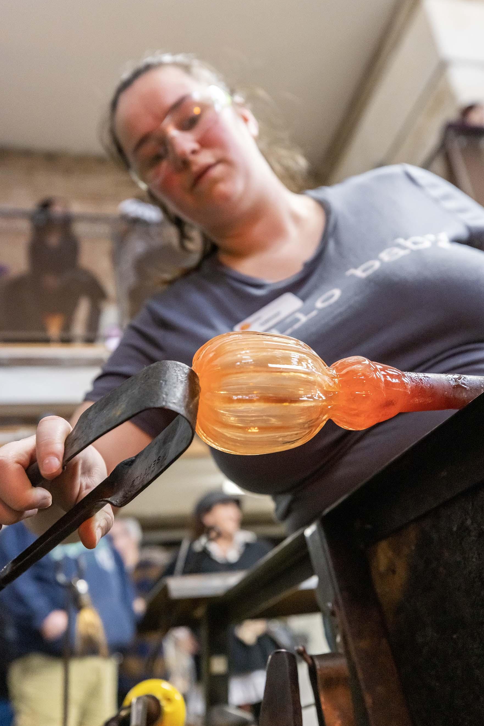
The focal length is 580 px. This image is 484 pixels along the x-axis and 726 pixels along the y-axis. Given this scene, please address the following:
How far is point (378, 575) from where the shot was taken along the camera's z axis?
1.91 feet

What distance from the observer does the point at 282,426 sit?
438 mm

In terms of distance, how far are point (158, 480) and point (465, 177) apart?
12.0 ft

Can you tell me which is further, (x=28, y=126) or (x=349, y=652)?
(x=28, y=126)

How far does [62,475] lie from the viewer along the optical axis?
47 centimetres

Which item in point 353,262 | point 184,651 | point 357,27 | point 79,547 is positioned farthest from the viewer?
point 357,27

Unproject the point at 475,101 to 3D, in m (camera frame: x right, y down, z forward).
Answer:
(1.62, -1.82, 4.07)

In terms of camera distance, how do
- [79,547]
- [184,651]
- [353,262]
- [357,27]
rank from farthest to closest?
1. [357,27]
2. [184,651]
3. [79,547]
4. [353,262]

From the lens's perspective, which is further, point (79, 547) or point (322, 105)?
point (322, 105)

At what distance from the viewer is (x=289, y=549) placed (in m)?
0.77

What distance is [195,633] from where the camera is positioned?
2.71 meters

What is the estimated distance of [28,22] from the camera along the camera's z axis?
195 inches

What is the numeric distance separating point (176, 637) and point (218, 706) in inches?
83.3

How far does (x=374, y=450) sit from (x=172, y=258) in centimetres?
436

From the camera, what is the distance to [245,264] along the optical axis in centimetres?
87

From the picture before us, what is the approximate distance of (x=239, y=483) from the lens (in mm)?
723

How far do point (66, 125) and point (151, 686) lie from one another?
6.29m

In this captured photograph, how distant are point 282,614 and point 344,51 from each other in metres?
5.45

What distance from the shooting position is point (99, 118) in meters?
6.15

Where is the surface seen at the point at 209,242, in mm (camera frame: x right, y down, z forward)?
(-55, -200, 963)

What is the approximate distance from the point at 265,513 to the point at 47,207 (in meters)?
4.12

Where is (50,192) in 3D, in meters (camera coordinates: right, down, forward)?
(-2.10, -1.87, 6.37)

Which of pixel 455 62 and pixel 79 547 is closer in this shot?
pixel 79 547
